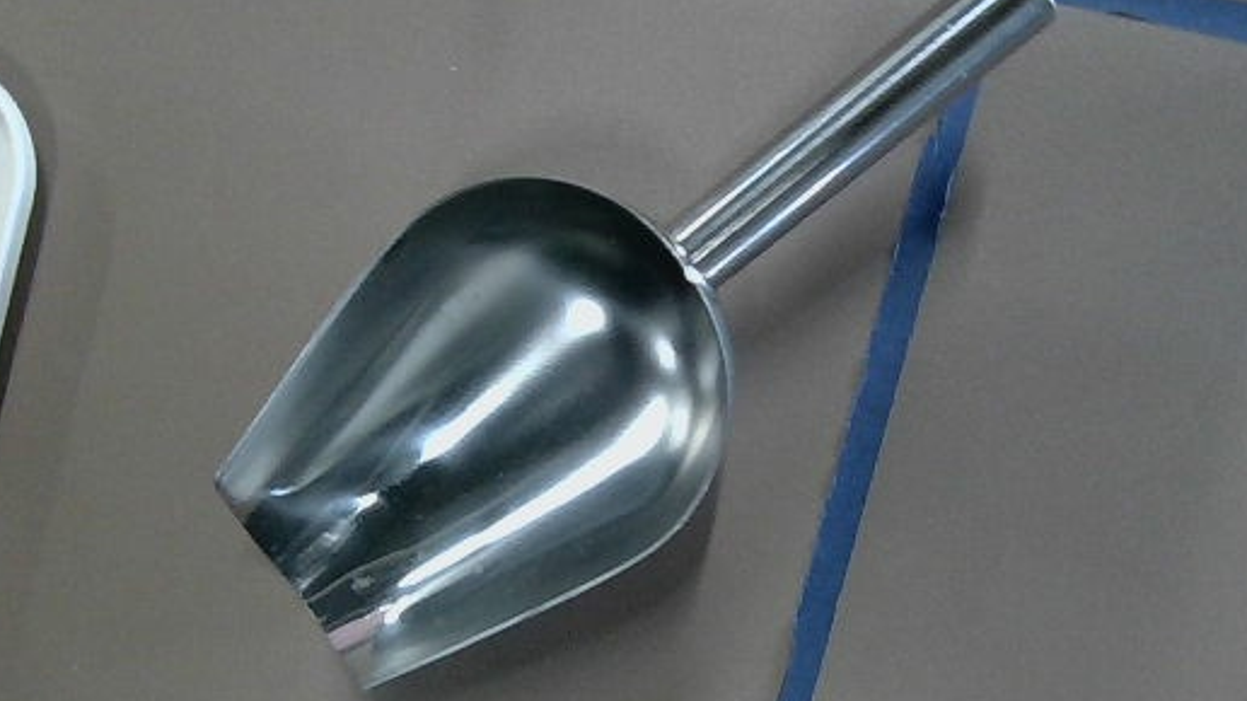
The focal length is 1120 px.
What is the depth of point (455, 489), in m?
0.28
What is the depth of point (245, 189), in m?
0.31
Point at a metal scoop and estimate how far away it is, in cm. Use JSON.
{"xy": [494, 431], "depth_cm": 28.2}
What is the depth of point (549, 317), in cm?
27.6
